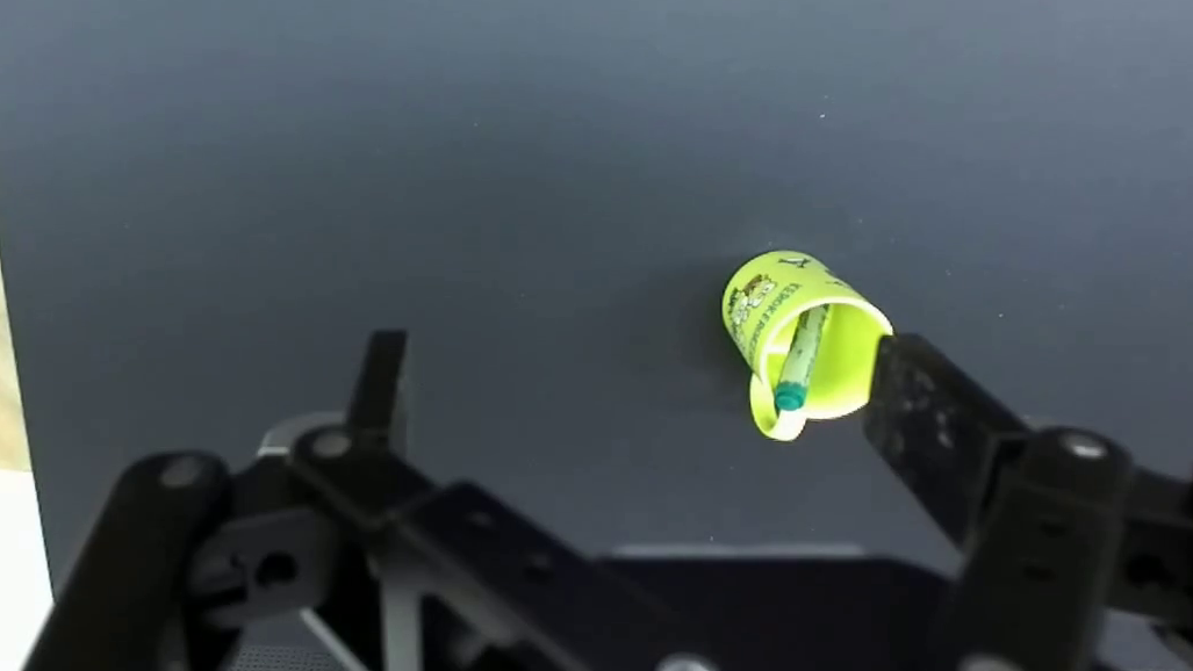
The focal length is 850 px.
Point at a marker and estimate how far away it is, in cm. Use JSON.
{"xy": [792, 384], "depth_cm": 54.1}
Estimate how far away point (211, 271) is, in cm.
62.0
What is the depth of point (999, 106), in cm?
59.0
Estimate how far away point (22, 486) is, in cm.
155.9
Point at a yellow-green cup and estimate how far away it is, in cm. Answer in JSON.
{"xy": [783, 286], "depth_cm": 57.0}
